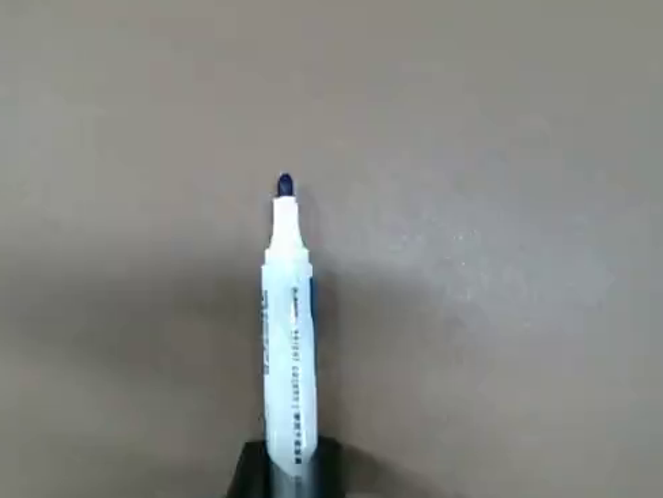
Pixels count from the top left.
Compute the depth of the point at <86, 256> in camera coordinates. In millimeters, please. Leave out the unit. 159
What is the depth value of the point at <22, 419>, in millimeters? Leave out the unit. 157
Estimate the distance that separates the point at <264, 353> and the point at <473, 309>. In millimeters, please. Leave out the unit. 62
